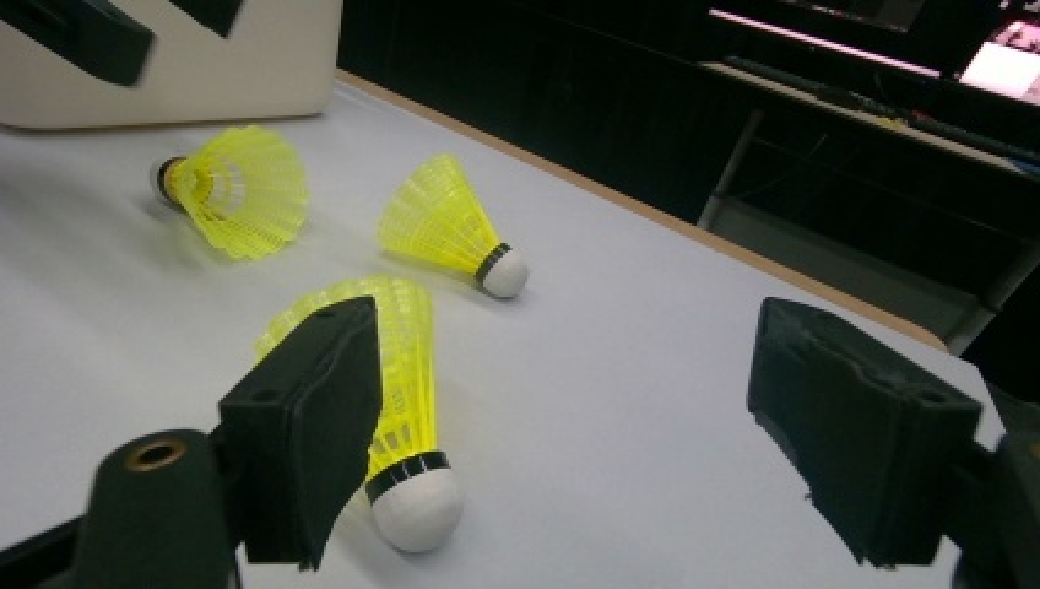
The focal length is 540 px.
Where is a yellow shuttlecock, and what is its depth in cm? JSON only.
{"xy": [236, 185], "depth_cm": 28.1}
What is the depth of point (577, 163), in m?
1.642
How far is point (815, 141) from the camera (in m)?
1.479
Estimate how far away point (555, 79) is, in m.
1.487
